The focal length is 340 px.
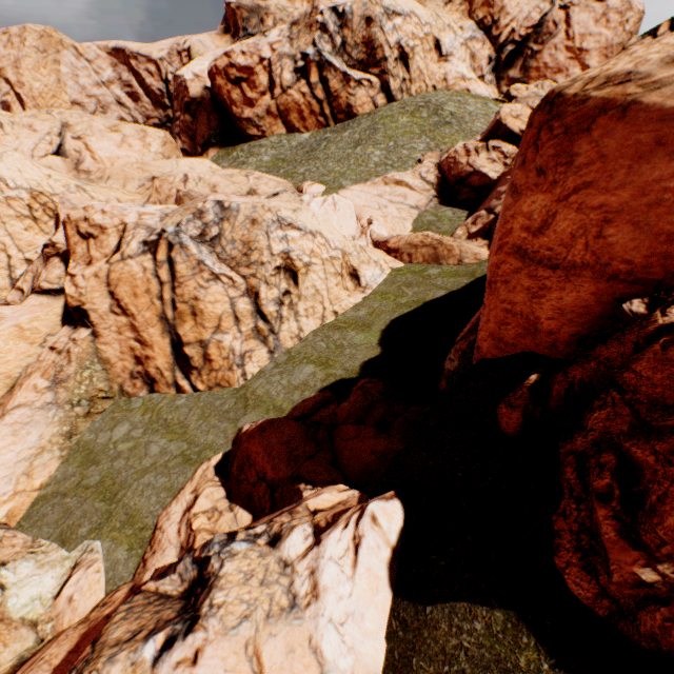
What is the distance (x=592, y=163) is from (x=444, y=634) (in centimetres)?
610

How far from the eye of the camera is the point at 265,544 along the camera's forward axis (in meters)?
5.40

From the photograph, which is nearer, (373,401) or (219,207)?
(373,401)

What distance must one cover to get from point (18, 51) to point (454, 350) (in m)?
95.4

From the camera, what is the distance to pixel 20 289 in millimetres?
20875

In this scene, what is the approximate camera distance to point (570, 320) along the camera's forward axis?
484 centimetres

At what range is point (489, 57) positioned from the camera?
55312mm

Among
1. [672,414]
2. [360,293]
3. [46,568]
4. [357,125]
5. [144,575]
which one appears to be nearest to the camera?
[672,414]

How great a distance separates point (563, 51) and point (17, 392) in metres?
82.9

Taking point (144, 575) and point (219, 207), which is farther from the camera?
point (219, 207)

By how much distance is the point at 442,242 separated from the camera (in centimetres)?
2102

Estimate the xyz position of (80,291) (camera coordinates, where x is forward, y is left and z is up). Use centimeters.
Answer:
(1688, 1284, 229)

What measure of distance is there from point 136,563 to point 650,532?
12684mm

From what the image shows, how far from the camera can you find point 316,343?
17.2 metres

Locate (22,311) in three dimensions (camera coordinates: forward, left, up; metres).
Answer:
(18.55, 17.30, 1.42)

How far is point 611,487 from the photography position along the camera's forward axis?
3.38 meters

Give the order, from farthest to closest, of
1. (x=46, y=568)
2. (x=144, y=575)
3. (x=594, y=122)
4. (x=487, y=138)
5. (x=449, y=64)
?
(x=449, y=64) > (x=487, y=138) > (x=46, y=568) > (x=144, y=575) > (x=594, y=122)

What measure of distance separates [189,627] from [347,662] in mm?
2038

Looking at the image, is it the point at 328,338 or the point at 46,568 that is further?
the point at 328,338

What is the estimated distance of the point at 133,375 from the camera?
1717 cm

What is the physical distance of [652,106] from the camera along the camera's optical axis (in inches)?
145

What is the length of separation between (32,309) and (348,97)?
4667cm

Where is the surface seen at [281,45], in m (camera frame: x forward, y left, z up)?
(47.19, 7.74, 40.77)
